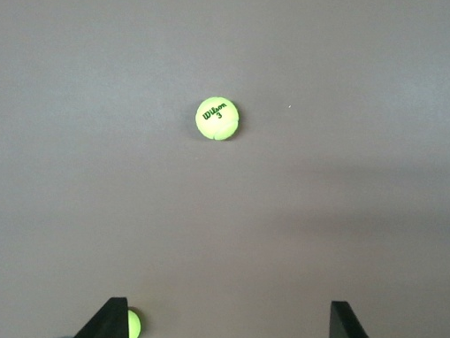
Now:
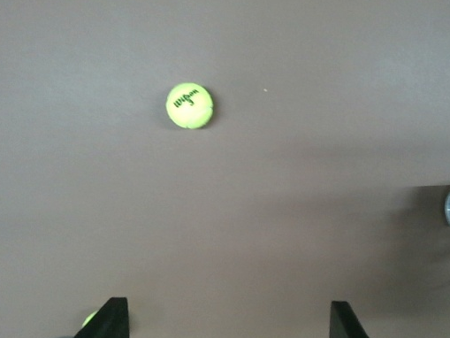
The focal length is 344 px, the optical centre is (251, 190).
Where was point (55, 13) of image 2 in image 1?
[98, 29]
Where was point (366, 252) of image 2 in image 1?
[381, 269]
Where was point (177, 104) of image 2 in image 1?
[205, 117]
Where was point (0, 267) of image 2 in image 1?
[29, 263]
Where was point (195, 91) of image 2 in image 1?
[224, 105]
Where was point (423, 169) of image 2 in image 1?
[442, 189]
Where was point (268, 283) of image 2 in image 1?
[283, 294]
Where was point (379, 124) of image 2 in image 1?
[399, 143]
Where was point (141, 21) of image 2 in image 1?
[176, 38]
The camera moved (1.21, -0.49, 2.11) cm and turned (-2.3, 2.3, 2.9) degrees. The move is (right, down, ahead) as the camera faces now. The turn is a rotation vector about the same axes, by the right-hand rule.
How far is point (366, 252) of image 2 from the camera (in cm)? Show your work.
Same point in image 1: (381, 269)
Lens distortion: small
With the camera's turn undone = (381, 269) rotated by (2.3, -2.3, -2.9) degrees = (368, 247)
Shift in y = 247 - 252 = -5 px, too small to triangulate
Depth ~ 62.9 cm
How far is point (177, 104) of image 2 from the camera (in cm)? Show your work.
Same point in image 1: (205, 117)
Lens distortion: small
With the camera's turn undone = (205, 117) rotated by (2.3, -2.3, -2.9) degrees = (186, 105)
Shift in x = 186 - 177 = 9 px, too small to triangulate
Depth ~ 50.2 cm
